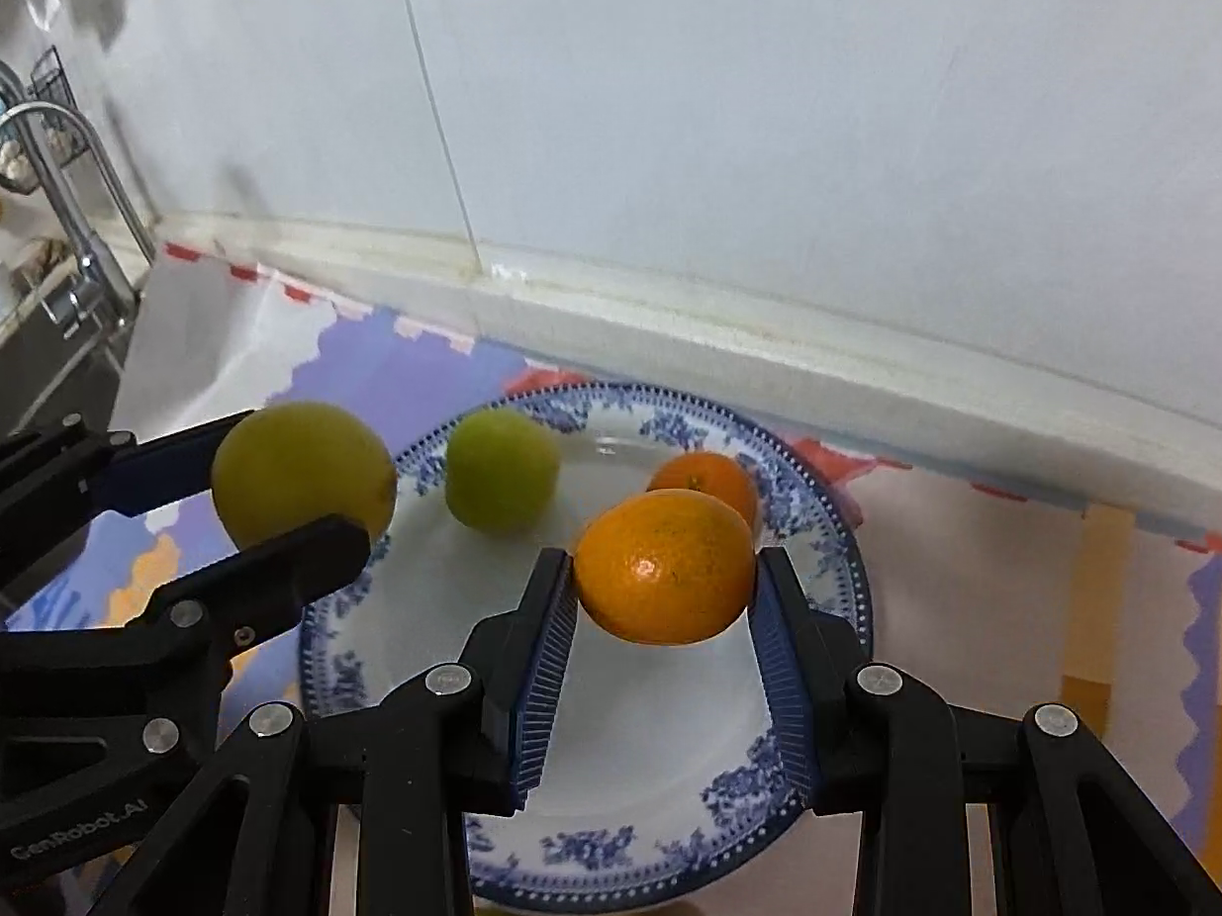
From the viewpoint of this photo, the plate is 16.7 cm away.
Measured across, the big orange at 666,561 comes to 3.4 cm.
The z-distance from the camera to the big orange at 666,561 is 10.7 cm.
